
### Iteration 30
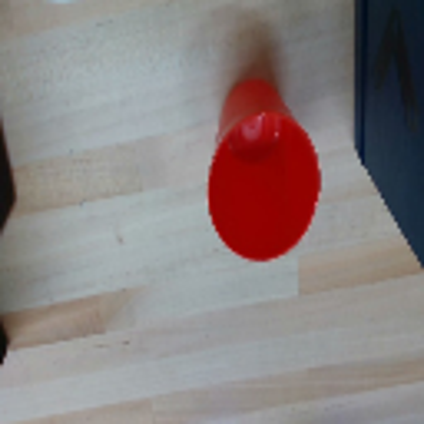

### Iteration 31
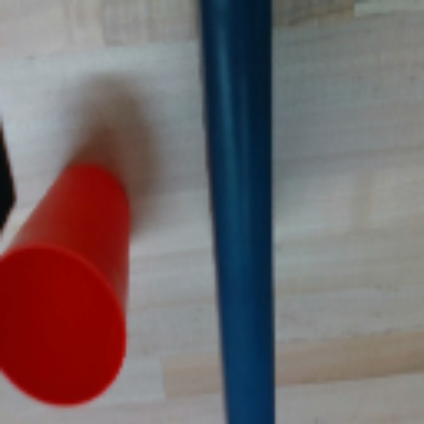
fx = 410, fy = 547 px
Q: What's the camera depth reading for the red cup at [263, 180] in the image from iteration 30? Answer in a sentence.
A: The camera's distance to the red cup at [263, 180] in the image from iteration 30 comes out to 319mm.
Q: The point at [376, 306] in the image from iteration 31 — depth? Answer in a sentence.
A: The distance between the lens and the point at [376, 306] in the image from iteration 31 is 323mm.
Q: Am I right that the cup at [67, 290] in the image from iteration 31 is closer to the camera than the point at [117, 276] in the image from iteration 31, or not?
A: No.
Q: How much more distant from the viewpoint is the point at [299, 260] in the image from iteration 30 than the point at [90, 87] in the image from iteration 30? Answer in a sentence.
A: How much farther the point at [299, 260] in the image from iteration 30 is than the point at [90, 87] in the image from iteration 30 from the camera: 61mm.
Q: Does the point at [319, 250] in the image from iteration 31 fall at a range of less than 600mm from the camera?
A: Yes.
